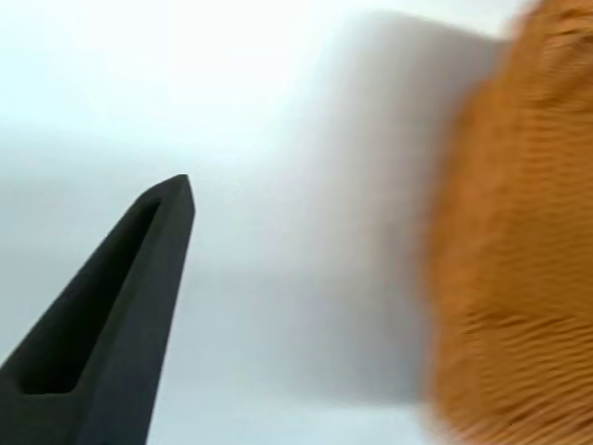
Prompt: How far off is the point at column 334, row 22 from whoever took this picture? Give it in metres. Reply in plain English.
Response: From the viewpoint of this photo, the point at column 334, row 22 is 0.298 m away.

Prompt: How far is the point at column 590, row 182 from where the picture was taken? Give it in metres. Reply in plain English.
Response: Measured from the camera, the point at column 590, row 182 is 0.343 m away.

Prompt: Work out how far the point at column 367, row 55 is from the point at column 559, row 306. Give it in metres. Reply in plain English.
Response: The distance from the point at column 367, row 55 to the point at column 559, row 306 is 0.179 m.

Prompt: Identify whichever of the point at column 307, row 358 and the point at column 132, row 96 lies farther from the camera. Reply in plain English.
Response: Between the point at column 307, row 358 and the point at column 132, row 96, the object deeper in the scene is the point at column 307, row 358.

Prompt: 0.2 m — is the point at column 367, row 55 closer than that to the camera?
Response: No

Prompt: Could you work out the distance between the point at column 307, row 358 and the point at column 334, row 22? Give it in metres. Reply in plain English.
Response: The distance of the point at column 307, row 358 from the point at column 334, row 22 is about 0.169 m.

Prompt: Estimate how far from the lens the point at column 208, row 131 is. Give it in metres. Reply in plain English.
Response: The z-distance from the camera to the point at column 208, row 131 is 0.291 m.

